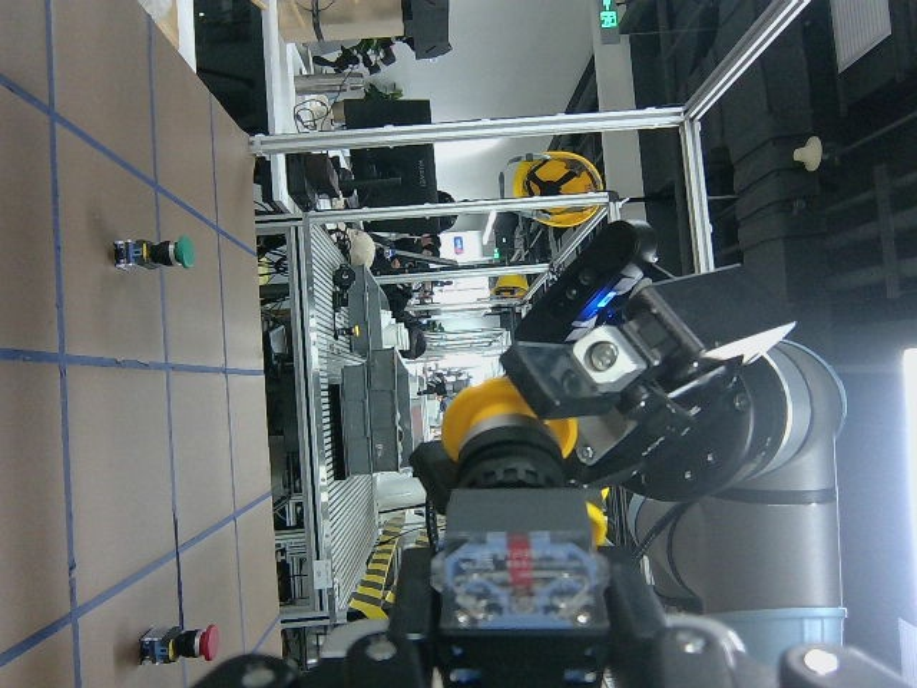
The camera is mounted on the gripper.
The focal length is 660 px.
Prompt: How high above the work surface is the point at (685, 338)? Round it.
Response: 0.43 meters

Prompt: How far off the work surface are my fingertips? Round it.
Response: 0.38 meters

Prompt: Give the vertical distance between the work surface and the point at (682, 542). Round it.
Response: 0.50 meters

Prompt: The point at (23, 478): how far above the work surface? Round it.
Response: 0.00 meters

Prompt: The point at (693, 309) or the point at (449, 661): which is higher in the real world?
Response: the point at (693, 309)

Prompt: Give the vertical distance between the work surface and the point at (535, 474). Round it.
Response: 0.38 meters

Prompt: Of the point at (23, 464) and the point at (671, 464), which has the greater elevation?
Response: the point at (671, 464)

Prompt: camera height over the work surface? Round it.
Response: 0.36 meters

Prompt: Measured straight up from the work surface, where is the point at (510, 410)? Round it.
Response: 0.38 meters

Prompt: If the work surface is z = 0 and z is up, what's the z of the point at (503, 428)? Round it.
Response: 0.38 meters

